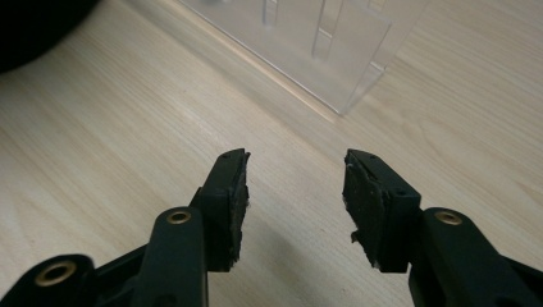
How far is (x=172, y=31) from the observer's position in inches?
8.02

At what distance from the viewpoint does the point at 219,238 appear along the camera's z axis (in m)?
0.07

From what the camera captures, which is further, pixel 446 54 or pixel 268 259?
pixel 446 54

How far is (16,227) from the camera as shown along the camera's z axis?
124mm

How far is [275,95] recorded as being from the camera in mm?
187

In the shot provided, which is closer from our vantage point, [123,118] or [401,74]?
[123,118]

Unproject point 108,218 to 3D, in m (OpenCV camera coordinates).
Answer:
(-0.077, 0.031, 0.131)

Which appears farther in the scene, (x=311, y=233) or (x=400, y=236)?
(x=311, y=233)

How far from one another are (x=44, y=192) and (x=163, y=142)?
5.9 cm

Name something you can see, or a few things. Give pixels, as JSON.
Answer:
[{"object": "clear plastic rack", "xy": [320, 53]}]

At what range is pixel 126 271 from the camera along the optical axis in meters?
0.06

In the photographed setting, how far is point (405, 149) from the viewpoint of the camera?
0.18m

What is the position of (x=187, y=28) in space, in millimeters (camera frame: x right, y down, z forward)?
(-62, -93, 208)

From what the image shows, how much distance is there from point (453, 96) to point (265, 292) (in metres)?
0.20

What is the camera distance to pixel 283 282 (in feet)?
0.42

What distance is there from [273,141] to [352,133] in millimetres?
53

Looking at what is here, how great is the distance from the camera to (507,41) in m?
0.27

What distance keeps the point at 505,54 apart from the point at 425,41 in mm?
81
